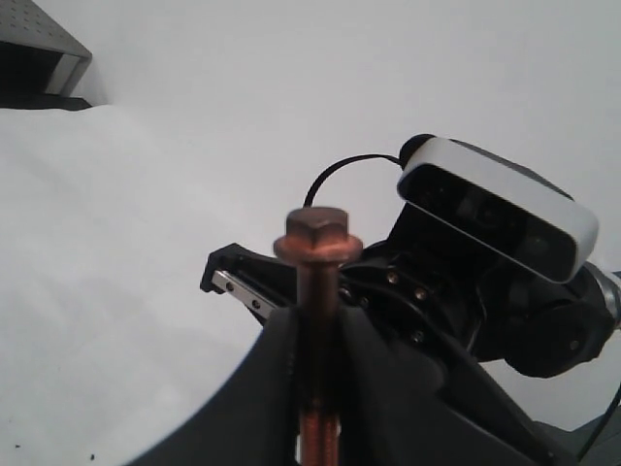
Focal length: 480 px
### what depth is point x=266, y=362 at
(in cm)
8.8 cm

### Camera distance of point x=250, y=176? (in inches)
30.4 in

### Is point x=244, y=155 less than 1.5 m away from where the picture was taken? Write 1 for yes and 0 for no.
1

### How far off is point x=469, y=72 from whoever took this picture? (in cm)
67.7 cm

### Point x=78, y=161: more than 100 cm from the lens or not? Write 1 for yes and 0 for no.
0

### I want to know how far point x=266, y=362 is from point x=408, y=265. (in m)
0.127 m

